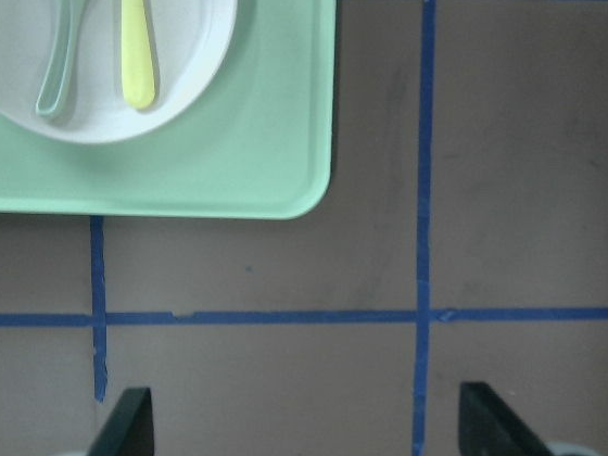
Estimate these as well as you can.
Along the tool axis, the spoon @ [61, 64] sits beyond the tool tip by 21 centimetres.
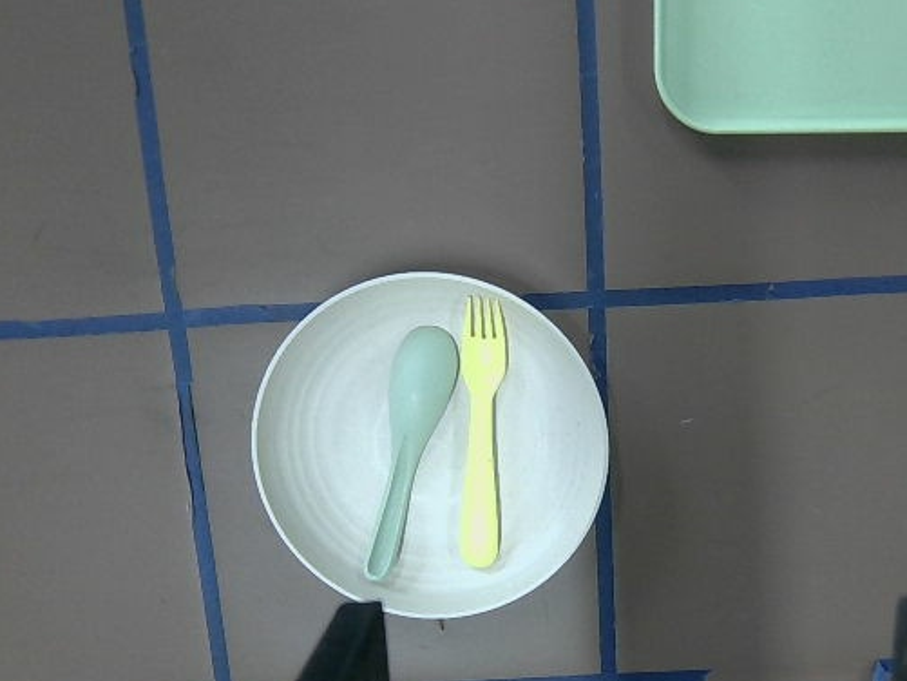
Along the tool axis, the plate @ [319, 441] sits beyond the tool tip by 33 centimetres.
